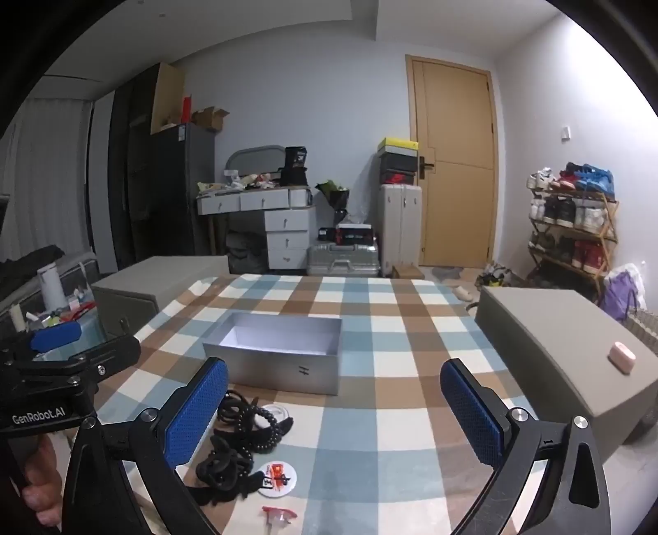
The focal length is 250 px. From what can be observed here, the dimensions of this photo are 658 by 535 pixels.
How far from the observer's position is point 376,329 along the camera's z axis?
46.3cm

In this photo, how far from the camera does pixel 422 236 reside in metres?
2.253

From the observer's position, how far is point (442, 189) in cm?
207.8

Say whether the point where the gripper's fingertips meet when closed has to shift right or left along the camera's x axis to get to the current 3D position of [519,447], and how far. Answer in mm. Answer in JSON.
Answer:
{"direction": "right", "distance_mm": 52}

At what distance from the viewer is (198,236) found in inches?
77.44

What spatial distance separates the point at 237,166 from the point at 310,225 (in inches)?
38.61

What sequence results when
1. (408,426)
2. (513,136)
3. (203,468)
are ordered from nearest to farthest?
1. (203,468)
2. (408,426)
3. (513,136)

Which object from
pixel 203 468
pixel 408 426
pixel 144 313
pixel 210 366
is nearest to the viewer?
pixel 210 366

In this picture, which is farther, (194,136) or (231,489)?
(194,136)

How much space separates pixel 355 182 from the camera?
83.38 inches

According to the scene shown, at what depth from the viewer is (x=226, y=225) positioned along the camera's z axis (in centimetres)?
225.8

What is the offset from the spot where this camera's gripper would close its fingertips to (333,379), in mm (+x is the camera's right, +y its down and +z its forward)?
(-4, 78, 168)

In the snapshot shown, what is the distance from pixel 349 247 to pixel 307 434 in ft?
4.721

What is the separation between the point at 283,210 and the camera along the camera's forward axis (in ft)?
5.917

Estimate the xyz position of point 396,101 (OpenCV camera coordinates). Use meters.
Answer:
(0.551, -1.669, 1.807)

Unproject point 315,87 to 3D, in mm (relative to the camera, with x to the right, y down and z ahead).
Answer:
(-190, -1825, 1807)

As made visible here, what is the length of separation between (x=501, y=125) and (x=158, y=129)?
132.52 inches

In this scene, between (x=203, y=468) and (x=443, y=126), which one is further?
(x=443, y=126)

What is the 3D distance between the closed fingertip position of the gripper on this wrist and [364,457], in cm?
16.6

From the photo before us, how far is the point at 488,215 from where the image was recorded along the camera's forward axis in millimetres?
2098

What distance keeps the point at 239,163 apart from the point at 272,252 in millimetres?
968

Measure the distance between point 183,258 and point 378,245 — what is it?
1422 millimetres

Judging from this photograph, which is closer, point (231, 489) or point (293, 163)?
point (231, 489)

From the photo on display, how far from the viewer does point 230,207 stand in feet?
5.926

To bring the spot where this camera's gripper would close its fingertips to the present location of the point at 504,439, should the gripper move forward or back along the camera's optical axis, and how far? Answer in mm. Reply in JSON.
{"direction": "back", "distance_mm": 76}

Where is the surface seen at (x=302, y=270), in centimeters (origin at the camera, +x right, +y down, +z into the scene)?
(-26.7, -12.3, 199.5)

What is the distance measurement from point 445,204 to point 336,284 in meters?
1.909
